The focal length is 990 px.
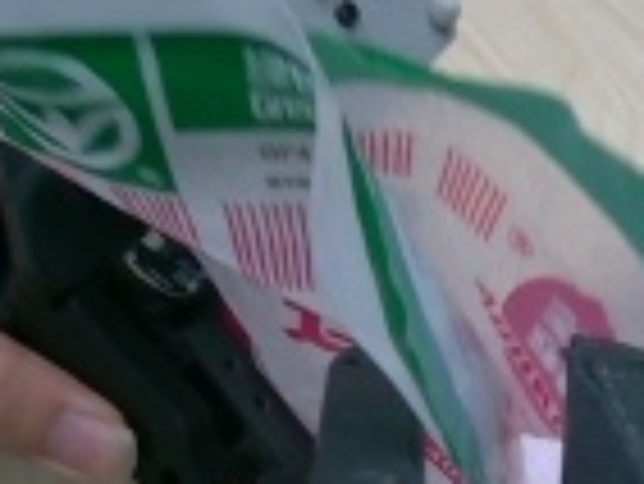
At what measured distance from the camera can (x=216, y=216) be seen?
131 millimetres

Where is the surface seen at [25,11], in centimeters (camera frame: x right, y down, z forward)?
(-3.3, -2.5, 11.7)

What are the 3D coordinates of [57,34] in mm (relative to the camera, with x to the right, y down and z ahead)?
(-30, -23, 118)

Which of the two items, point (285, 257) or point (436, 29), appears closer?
point (285, 257)

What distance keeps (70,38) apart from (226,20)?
0.71 inches

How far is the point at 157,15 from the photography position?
115 mm

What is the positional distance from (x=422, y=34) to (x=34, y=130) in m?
0.08

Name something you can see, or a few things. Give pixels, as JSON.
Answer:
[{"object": "plastic packet", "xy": [477, 267]}]

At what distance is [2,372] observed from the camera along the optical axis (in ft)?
0.64

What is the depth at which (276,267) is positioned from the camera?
133 mm

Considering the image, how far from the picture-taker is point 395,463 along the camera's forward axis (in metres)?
0.08

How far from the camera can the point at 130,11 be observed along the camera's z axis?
11.5cm

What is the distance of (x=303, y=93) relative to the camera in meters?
0.12

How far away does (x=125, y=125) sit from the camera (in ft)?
0.41

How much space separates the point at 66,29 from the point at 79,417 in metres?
0.10

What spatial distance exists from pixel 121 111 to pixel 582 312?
6.4 centimetres
